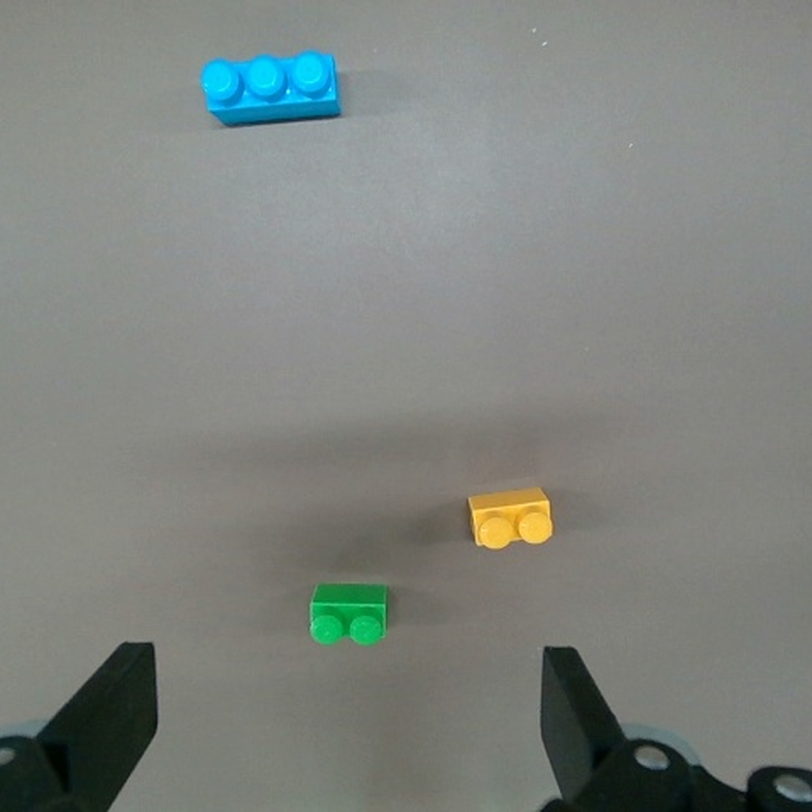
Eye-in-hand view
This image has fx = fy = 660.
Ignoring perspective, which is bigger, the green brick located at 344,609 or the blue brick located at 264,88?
I'd go with the blue brick.
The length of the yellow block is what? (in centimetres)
It's 6.1 cm long.
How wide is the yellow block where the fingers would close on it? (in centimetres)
Close to 4.0 cm.
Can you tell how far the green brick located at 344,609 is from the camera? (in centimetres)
I'd say 54.6 cm.
